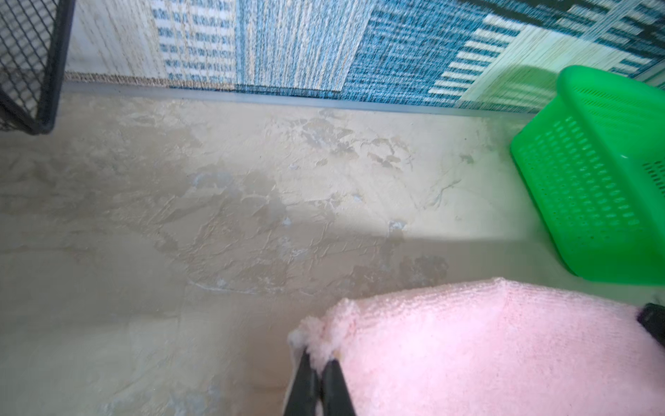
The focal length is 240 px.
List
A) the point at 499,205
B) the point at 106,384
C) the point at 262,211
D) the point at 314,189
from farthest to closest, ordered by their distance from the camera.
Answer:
the point at 499,205
the point at 314,189
the point at 262,211
the point at 106,384

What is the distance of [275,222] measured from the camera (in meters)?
0.206

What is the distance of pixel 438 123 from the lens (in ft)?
1.097

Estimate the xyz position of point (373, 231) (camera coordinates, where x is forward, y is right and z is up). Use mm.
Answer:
(237, 39, -21)

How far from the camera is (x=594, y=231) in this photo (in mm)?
271

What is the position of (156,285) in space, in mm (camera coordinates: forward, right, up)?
(162, -123, -50)

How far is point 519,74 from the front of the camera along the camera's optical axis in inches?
14.78

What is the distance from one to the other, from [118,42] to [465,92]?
438mm

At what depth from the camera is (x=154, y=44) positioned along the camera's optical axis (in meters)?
0.203

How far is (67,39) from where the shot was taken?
0.119 meters

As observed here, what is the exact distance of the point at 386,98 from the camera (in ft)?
1.126

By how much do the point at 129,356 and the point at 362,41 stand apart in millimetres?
323

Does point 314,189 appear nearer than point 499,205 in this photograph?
Yes

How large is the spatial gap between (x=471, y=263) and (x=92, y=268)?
327mm

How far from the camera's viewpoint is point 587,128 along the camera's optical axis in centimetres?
26.1

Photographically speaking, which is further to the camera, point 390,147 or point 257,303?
point 390,147

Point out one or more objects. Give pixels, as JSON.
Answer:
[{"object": "pink towel", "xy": [490, 343]}]

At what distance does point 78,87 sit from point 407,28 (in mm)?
323
